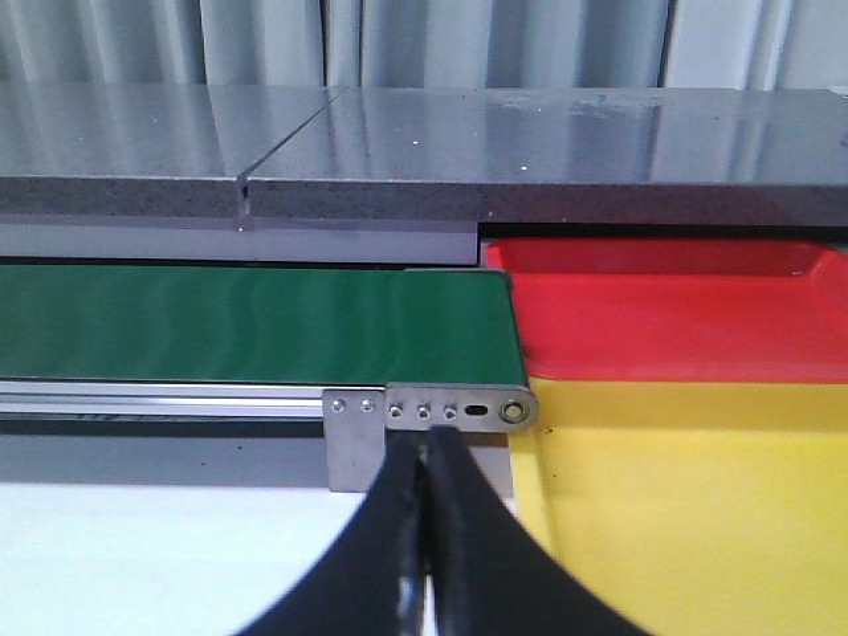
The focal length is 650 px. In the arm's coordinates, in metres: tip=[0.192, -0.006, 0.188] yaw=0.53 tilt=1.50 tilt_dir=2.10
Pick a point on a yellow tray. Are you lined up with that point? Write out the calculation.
Yellow tray: at (690, 500)
Going straight down, the gripper lands: below the image
Error right in the image ≈ 0.134 m
Error up in the image ≈ 0.188 m
Image right, in the arm's axes = (cos(yaw), sin(yaw)) = (cos(0.53), sin(0.53)) = (0.863, 0.506)
Image up, in the arm's axes = (-sin(yaw), cos(yaw)) = (-0.506, 0.863)
Move = error right × image right + error up × image up = 0.134 × (0.863, 0.506) + 0.188 × (-0.506, 0.863) = (0.021, 0.230) m
New position = tip + move = (0.192, -0.006) + (0.021, 0.230) = (0.213, 0.224) m
Length of the move = √(0.021² + 0.230²) = 0.231 m
Lined up (within 0.02 m)? 0.231 ≥ 0.02, so no
